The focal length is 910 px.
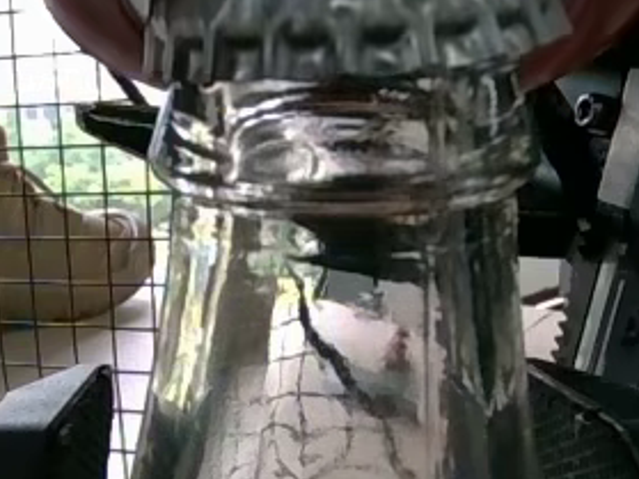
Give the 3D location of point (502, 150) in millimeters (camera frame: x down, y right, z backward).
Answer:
(-7, 14, -74)

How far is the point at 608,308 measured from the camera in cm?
13.3

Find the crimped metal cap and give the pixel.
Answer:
(340, 19)

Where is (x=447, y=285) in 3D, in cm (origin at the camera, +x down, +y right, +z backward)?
(0.4, 1.0, -7.4)

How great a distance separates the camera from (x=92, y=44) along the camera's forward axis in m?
0.080

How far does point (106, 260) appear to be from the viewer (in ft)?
1.947

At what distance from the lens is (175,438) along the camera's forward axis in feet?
0.235

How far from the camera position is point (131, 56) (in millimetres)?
81

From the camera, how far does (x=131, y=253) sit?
630 millimetres

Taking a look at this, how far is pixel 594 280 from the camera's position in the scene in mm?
135

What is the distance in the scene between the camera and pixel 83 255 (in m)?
0.574
